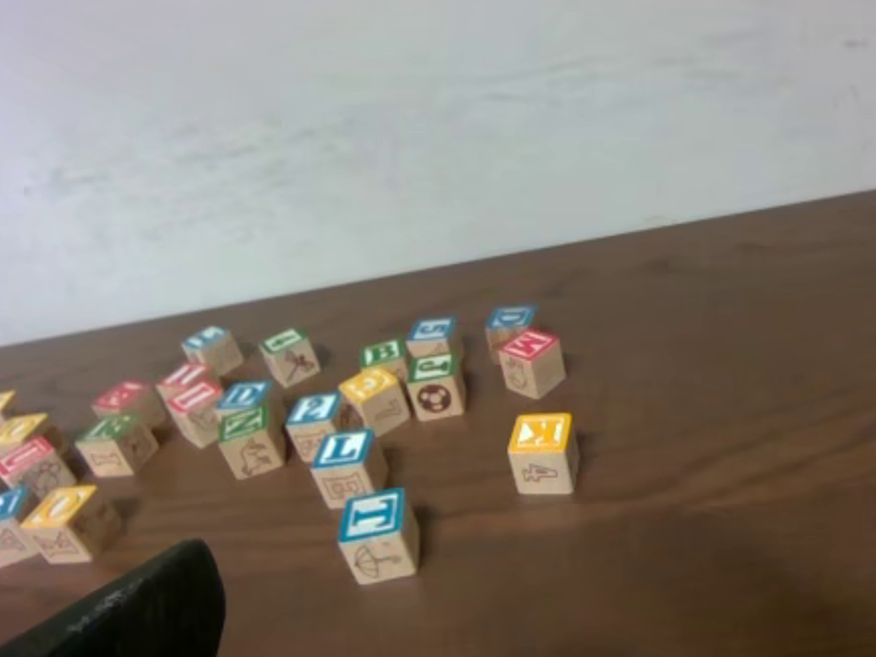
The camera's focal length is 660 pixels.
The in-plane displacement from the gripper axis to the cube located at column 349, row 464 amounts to 9.9 cm to the left and 12.9 cm down.
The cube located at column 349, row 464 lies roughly 27.1 cm from the fingertips.
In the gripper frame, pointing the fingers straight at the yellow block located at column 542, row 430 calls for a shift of 0.3 cm to the right and 10.9 cm down.
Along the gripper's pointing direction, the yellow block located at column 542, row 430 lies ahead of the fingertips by 22.0 cm.
